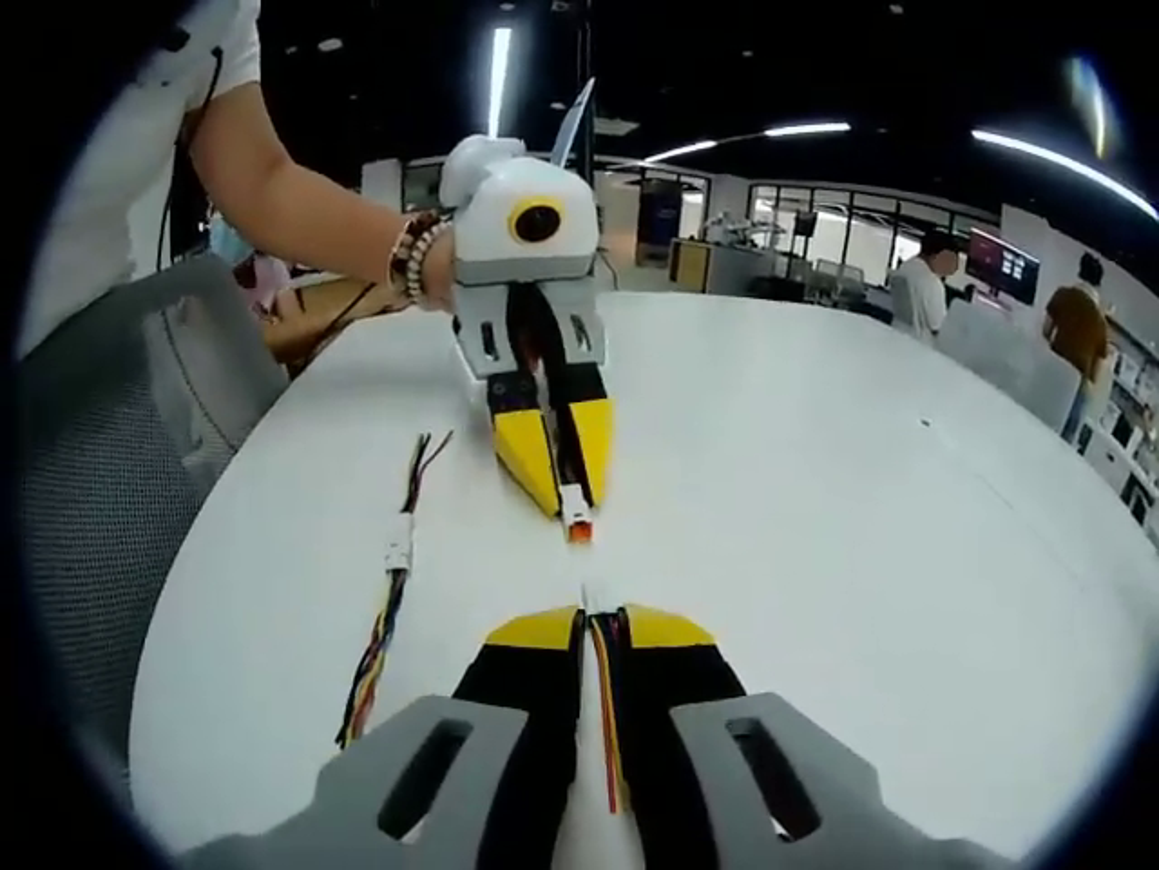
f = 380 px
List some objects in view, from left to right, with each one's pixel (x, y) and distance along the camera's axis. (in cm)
1. beaded bracelet: [419, 232], 21.3 cm
2. computer monitor: [804, 222], 355.2 cm
3. white office chair: [904, 318], 156.1 cm

